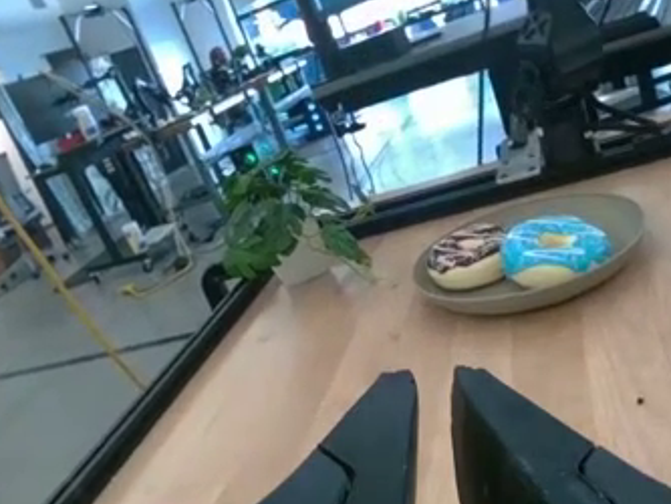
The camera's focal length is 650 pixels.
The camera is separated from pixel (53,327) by 377.2 centimetres.
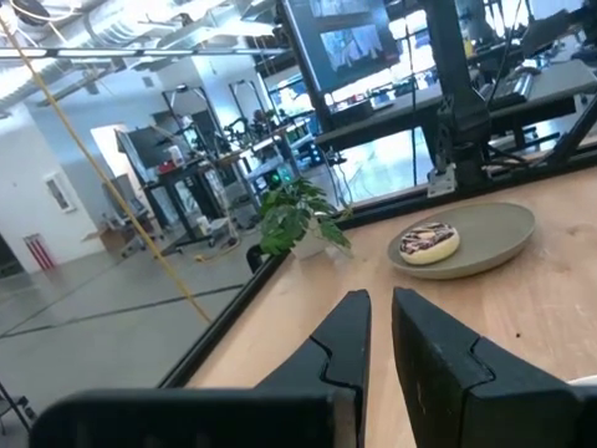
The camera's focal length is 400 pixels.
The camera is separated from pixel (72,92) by 483.7 centimetres.
